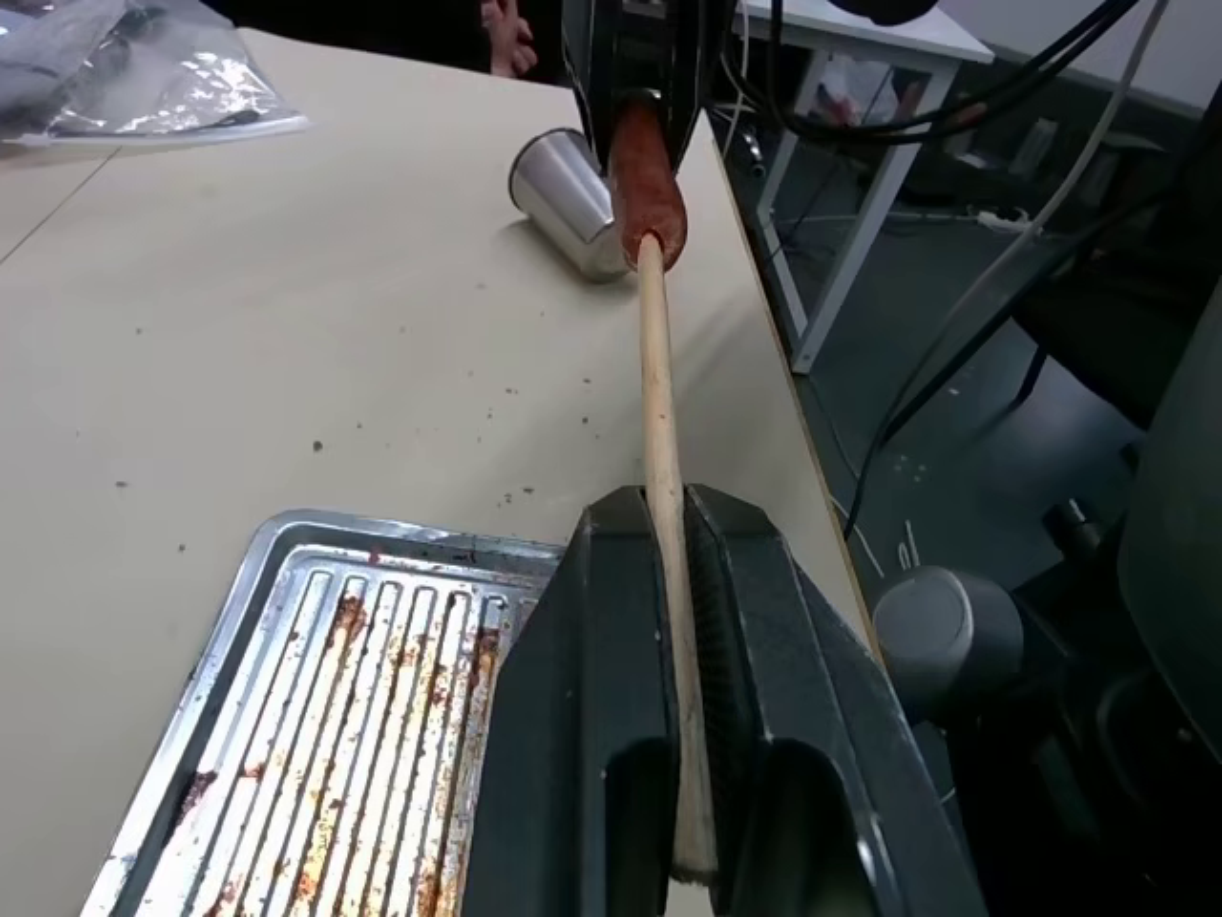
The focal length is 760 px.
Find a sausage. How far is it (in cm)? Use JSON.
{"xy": [648, 182], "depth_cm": 15.4}
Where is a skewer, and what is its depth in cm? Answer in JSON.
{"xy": [653, 383], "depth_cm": 10.9}
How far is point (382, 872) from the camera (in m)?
0.191
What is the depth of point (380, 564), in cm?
25.9
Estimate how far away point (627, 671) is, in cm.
6.2
